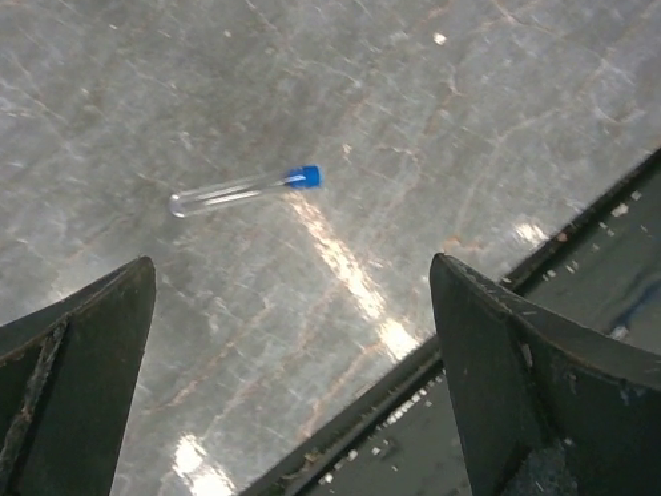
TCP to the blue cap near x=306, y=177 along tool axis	11.9 cm
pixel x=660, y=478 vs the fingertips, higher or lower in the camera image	lower
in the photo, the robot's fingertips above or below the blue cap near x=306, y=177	below
